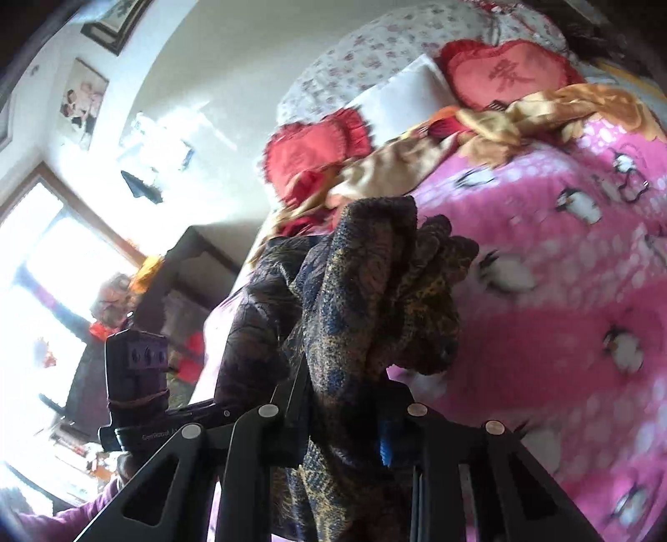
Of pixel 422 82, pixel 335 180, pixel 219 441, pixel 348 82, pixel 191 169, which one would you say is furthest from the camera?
pixel 191 169

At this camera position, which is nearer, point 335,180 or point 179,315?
point 335,180

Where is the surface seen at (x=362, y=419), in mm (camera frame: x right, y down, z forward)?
(9, 43, 83)

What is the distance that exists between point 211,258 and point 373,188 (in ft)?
5.959

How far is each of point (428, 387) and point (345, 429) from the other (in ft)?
0.408

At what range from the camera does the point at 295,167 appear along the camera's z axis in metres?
0.733

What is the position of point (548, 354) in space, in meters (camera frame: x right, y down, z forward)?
(0.151, 0.042, 0.133)

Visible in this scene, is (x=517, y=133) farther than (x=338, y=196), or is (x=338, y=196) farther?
(x=338, y=196)

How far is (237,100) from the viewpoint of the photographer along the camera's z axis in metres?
0.928

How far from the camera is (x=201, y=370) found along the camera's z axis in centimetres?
150.8

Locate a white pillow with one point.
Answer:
[404,91]

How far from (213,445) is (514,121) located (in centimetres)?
47.7

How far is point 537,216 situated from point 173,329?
99.78 inches

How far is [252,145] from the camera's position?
113.8 centimetres

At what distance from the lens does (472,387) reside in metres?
0.161

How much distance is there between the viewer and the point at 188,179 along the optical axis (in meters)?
1.325

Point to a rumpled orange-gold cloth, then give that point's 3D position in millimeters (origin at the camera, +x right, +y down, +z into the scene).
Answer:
[520, 112], at (285, -283, 242)

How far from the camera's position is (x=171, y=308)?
208.3 cm

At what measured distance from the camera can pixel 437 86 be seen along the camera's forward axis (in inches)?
19.03
